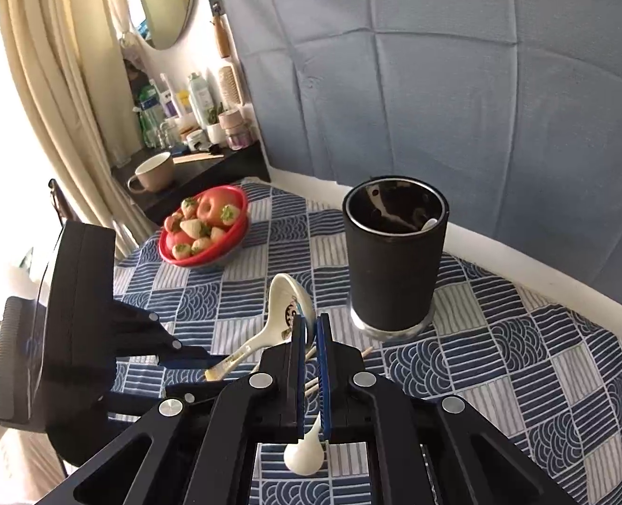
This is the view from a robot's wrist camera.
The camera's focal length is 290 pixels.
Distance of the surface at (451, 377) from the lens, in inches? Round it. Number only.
11
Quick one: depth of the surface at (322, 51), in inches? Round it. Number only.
16
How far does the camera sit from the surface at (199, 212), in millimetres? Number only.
459
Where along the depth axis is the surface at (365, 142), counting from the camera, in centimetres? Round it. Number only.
49
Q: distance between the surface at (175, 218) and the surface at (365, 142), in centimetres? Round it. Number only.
36
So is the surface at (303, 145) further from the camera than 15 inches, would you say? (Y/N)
Y
